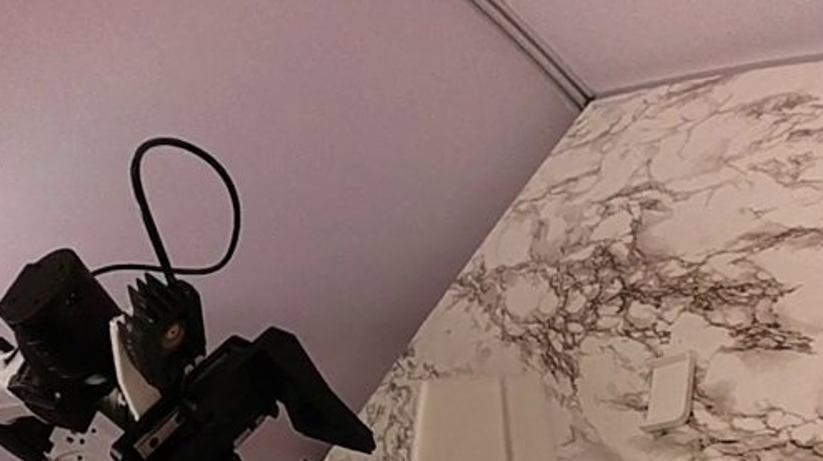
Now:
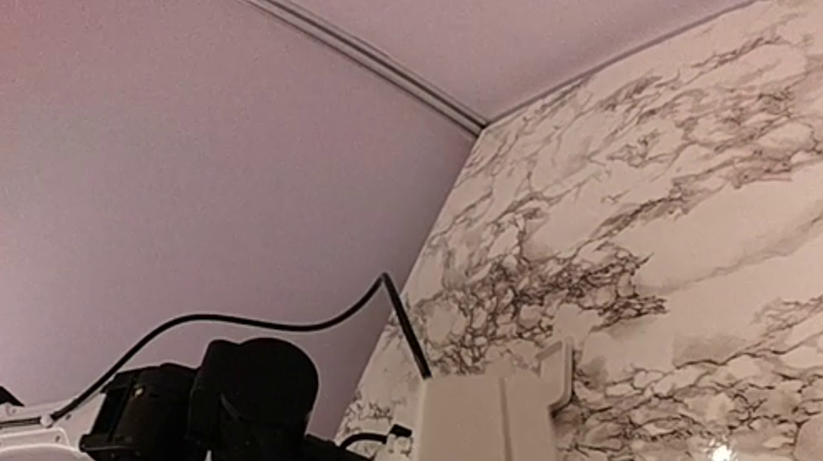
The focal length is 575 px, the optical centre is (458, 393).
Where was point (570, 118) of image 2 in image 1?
[703, 114]
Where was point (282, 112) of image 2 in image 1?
[384, 37]
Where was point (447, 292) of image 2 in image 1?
[535, 264]
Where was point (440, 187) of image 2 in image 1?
[532, 151]
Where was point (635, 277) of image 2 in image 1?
[778, 305]
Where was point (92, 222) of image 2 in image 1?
[157, 113]
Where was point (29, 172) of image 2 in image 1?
[97, 47]
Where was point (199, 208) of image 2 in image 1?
[276, 120]
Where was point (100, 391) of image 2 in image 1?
moved
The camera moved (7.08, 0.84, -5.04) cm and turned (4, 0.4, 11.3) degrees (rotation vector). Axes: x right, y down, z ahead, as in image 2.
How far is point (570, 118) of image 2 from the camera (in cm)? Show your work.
Same point in image 1: (703, 114)
Lens distortion: too large to triangulate
Estimated depth ~ 60.4 cm
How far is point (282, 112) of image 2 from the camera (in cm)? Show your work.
Same point in image 1: (384, 37)
Lens distortion: too large to triangulate
Estimated depth ~ 80.4 cm
